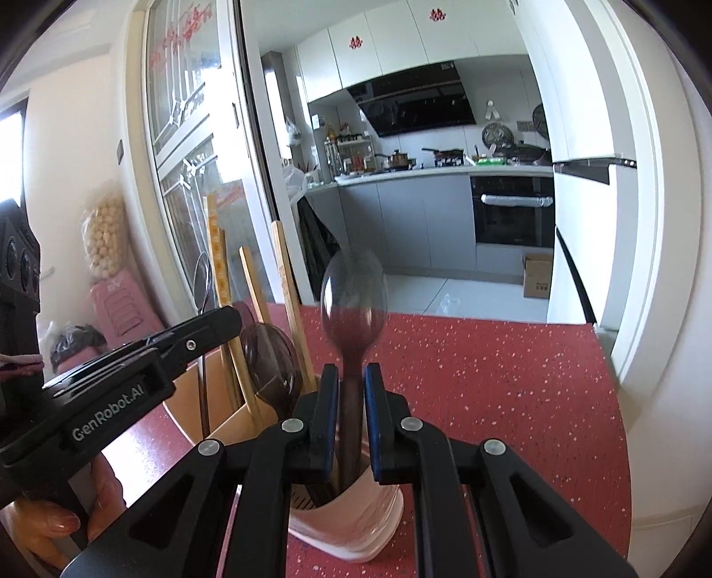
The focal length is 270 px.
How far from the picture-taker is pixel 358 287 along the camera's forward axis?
0.418ft

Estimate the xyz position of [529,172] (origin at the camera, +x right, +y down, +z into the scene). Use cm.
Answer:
(106.2, -77.5, 121.1)

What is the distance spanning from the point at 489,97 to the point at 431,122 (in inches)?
21.36

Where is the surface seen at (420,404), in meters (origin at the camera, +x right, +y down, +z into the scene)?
(0.079, 0.110, 0.280)

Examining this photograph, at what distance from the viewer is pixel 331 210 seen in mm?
2068

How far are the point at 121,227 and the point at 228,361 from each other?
4.830ft

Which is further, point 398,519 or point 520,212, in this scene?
point 520,212

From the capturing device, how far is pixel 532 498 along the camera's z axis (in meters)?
0.04

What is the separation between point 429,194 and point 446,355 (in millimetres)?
1591

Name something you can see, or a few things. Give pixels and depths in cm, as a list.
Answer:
- dark spoon [354,294]: 12.6 cm
- pink holder [356,525]: 10.2 cm

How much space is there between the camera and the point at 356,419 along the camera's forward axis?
106 mm

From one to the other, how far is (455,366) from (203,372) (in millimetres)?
282

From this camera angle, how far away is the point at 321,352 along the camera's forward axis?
411 mm

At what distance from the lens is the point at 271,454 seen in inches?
2.54

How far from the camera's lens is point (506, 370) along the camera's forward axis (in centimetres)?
29.0

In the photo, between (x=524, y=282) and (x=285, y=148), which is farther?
(x=285, y=148)

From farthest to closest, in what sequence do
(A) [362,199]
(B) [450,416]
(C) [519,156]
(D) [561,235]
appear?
(A) [362,199] → (C) [519,156] → (D) [561,235] → (B) [450,416]

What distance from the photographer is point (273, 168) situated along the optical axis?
507mm
